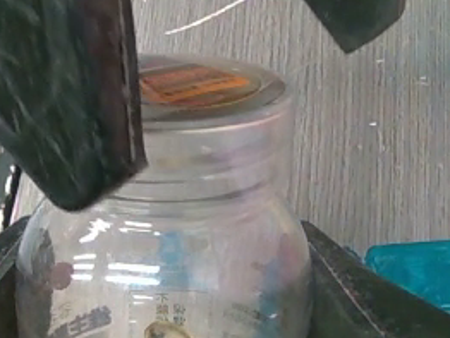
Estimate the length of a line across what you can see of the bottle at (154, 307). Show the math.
Real size ≈ 4.6 cm
Endpoints: (18, 307), (310, 307)
Size in pixels = 310 - 18 = 292 px
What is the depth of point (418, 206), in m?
0.307
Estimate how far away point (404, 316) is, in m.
0.088
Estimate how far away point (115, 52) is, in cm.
6.8
